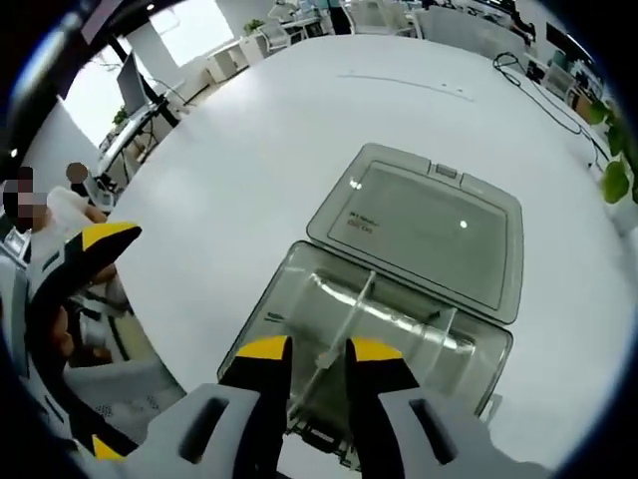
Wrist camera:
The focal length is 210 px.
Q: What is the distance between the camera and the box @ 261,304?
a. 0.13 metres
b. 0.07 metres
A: a
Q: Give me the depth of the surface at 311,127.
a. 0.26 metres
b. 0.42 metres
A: a
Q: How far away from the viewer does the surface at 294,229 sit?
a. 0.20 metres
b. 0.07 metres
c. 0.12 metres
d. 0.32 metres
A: a
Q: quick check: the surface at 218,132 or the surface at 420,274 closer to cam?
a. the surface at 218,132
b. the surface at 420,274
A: b
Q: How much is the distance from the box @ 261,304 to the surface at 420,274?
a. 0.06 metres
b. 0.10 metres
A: b
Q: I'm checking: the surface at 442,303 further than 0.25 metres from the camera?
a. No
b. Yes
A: a
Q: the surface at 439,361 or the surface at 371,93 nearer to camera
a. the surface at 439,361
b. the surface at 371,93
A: a
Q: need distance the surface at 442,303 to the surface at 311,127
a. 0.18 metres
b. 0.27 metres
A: b
